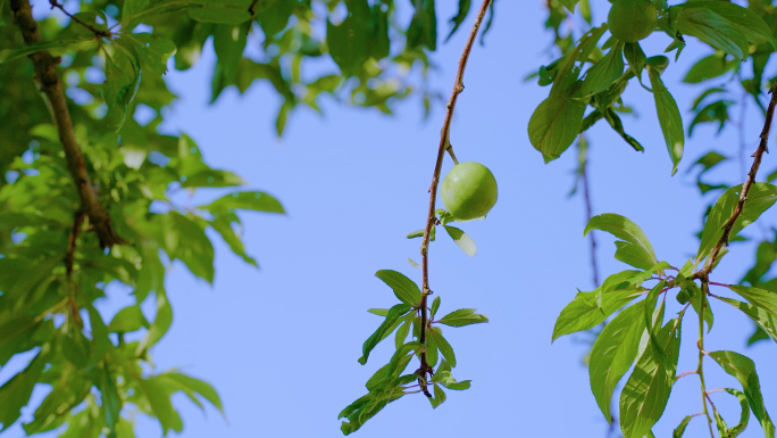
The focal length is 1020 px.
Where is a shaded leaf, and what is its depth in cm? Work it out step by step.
Pixel: (401, 286)
Opposite edges: (381, 270), (419, 300)
Span in the image = √((419 - 381)² + (300 - 270)²) = 48 px
Real span ≈ 2.6 cm
Distance from the camera = focal length · real span / span in the image = 1020 · 2.6 / 48 = 55.2 cm
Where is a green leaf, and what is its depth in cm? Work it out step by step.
Pixel: (615, 354)
Opposite edges: (596, 403), (640, 302)
Span in the image = √((640 - 596)² + (403 - 302)²) = 110 px
Real span ≈ 6.0 cm
Distance from the camera = focal length · real span / span in the image = 1020 · 6.0 / 110 = 55.6 cm
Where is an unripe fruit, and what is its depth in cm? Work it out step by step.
Pixel: (468, 190)
Opposite edges: (457, 217), (481, 164)
Span in the image = √((481 - 457)² + (217 - 164)²) = 58 px
Real span ≈ 3.1 cm
Distance from the camera = focal length · real span / span in the image = 1020 · 3.1 / 58 = 54.5 cm
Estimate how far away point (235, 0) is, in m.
0.626
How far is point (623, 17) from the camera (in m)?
0.542
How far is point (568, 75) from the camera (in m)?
0.614
